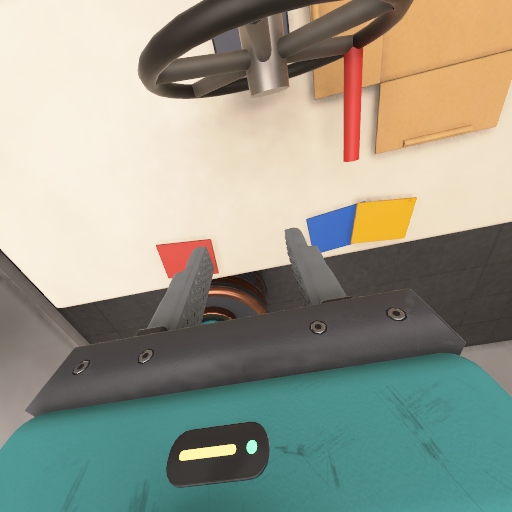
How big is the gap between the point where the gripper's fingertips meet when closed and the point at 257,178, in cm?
32.3

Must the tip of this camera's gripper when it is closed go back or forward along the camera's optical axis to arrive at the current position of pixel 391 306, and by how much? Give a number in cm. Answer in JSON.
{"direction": "back", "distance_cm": 9.4}

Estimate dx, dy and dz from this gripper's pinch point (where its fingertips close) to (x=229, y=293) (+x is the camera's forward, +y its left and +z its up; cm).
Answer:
(91.6, 12.9, -19.5)

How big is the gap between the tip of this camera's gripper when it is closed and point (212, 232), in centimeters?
35.8

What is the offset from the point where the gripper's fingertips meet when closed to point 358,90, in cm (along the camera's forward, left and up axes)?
(11.3, -13.5, 20.4)

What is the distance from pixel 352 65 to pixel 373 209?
0.941ft

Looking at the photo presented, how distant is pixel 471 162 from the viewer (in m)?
0.43

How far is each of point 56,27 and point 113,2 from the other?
3.81 inches

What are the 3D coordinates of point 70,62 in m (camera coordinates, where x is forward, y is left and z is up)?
(0.336, 0.296, 0.309)

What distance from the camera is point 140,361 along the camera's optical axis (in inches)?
2.37

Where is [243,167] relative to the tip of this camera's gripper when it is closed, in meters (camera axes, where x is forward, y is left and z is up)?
(0.271, 0.019, 0.173)

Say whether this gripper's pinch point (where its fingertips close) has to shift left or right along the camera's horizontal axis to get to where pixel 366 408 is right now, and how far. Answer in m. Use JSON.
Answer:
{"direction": "right", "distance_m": 0.027}

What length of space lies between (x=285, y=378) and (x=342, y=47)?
0.34 meters

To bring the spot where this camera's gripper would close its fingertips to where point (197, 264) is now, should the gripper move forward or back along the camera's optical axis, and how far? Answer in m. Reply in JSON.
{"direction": "back", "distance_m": 0.024}

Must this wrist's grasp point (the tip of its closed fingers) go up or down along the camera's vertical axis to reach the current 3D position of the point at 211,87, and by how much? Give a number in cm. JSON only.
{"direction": "up", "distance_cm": 20.9}

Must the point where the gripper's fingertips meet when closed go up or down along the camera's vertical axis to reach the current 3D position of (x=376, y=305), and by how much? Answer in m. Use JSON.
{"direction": "down", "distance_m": 0.019}

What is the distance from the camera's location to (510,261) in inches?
61.29

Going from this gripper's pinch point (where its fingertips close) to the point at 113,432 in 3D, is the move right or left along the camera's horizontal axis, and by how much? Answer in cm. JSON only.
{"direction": "left", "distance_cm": 2.5}

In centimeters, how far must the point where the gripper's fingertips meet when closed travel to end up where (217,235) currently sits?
35.8

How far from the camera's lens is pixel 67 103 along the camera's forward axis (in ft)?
1.19
